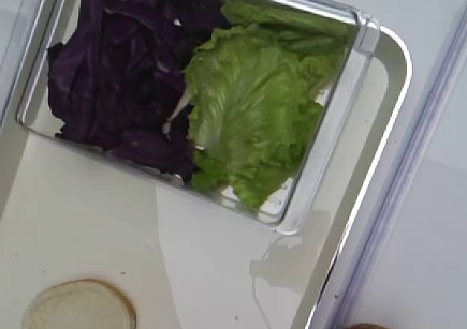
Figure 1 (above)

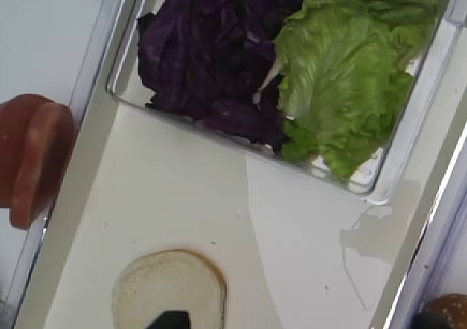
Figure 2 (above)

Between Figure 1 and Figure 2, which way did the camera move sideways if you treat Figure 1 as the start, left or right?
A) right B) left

B)

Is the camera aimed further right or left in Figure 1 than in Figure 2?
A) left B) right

B)

